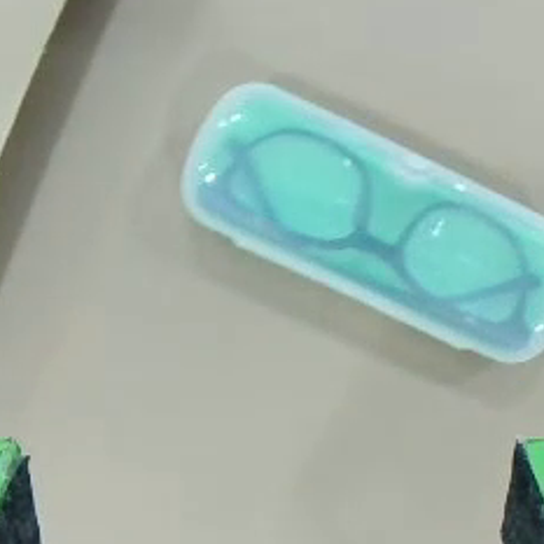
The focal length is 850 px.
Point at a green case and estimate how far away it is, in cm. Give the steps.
Pixel: (381, 253)
Endpoints: (349, 295), (416, 154)
Size in pixels = √((416 - 349)² + (295 - 154)²) = 156 px
Actual size ≈ 6.2 cm
Depth = focal length × actual size / size in pixels = 850 × 6.2 / 156 = 33.8 cm
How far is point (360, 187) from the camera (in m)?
0.330
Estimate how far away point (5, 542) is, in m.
0.118
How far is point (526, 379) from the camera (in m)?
0.354
